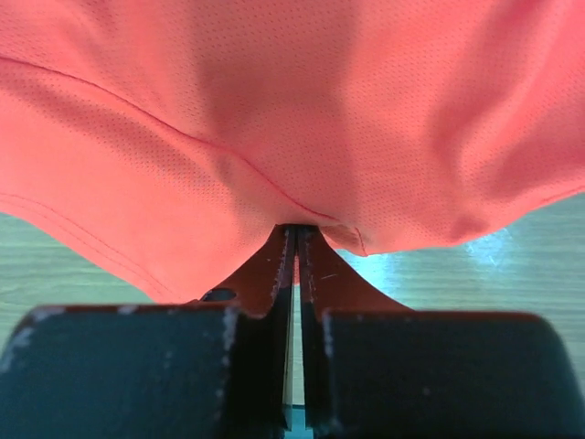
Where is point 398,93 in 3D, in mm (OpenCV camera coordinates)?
(34, -34, 116)

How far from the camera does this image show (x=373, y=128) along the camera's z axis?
0.398 feet

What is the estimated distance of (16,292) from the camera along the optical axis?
195 millimetres

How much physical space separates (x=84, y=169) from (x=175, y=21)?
72 millimetres

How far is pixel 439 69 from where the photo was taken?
0.112m

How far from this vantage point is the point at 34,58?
0.383 feet

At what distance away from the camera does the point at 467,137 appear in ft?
0.397

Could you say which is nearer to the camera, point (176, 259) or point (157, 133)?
point (157, 133)

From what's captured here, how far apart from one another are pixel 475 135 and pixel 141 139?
0.117 meters

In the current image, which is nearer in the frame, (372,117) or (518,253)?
(372,117)

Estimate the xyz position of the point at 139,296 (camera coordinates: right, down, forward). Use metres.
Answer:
(-0.083, 0.052, 0.190)

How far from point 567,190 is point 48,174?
0.200 meters

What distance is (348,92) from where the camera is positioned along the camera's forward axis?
0.116 m

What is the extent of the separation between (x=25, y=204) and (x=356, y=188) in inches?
5.52

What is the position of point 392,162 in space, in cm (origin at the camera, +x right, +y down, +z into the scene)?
(3.5, -1.3, 12.6)

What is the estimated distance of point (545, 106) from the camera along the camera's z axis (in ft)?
0.380

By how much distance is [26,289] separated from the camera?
193 millimetres

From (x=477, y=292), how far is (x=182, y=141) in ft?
0.539

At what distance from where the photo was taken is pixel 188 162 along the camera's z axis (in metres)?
0.135

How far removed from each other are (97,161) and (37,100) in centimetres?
2.6
